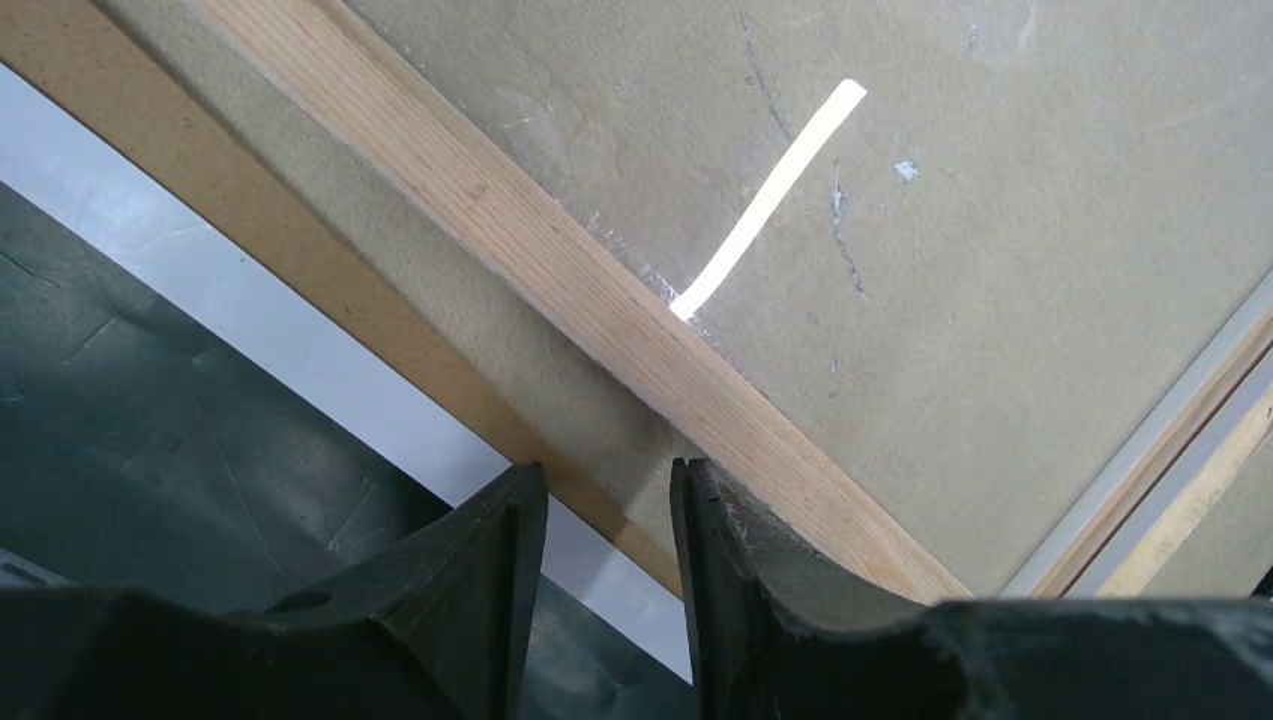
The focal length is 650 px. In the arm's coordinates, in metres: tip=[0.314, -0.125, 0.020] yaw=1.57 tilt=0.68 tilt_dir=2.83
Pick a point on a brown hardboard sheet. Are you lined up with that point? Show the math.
Brown hardboard sheet: pixel (68, 51)
Going straight down, the gripper lands at: (605, 463)
Error right in the picture ≈ -0.093 m
Error up in the picture ≈ 0.084 m
Picture right, in the arm's axes = (cos(yaw), sin(yaw)) = (cos(1.57), sin(1.57)) = (0.001, 1.000)
Picture up, in the arm's axes = (-sin(yaw), cos(yaw)) = (-1.000, 0.001)
Move = error right × picture right + error up × picture up = -0.093 × (0.001, 1.000) + 0.084 × (-1.000, 0.001) = (-0.084, -0.093) m
Goal = tip + move = (0.314, -0.125) + (-0.084, -0.093) = (0.230, -0.218) m
Distance to move = √((-0.084)² + (-0.093)²) = 0.125 m
Lined up (within 0.02 m)? 0.125 ≥ 0.02, so no
